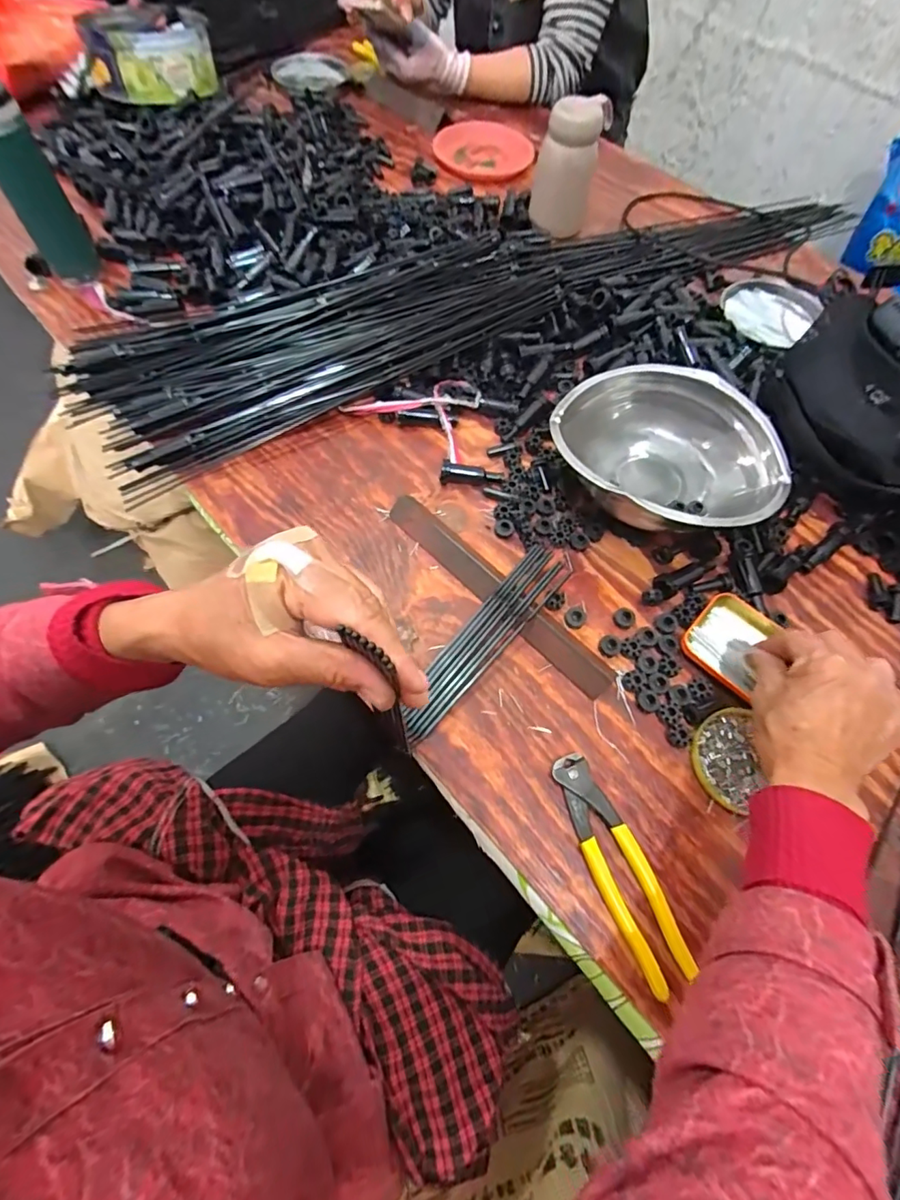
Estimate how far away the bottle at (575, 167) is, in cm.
74.0
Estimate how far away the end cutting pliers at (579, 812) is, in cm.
37.9
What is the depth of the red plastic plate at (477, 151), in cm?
85.7
